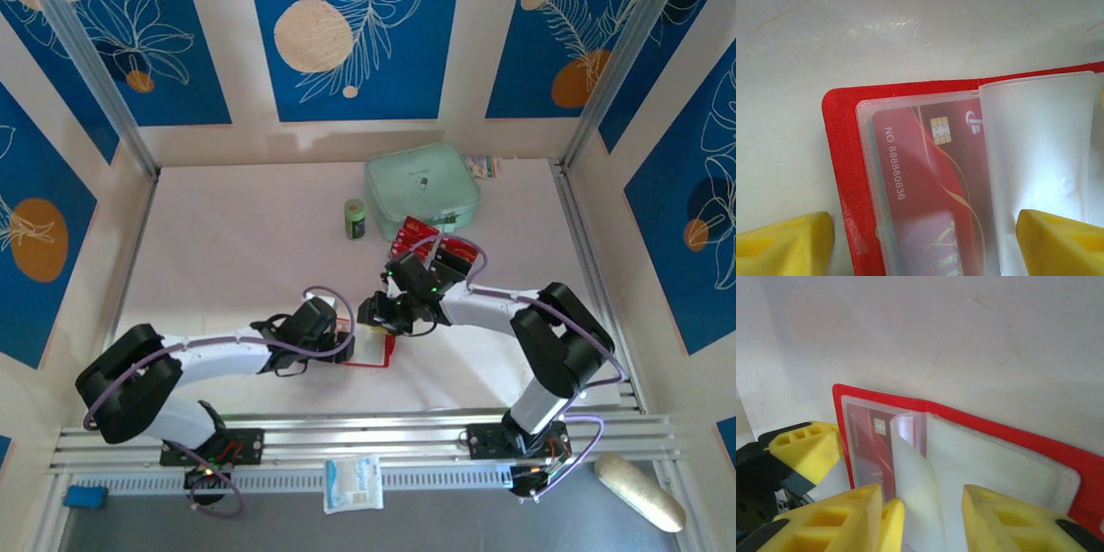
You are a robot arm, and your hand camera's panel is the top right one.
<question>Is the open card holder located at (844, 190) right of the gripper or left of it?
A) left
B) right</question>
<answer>A)</answer>
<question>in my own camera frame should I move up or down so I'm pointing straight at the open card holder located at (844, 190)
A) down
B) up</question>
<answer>B)</answer>
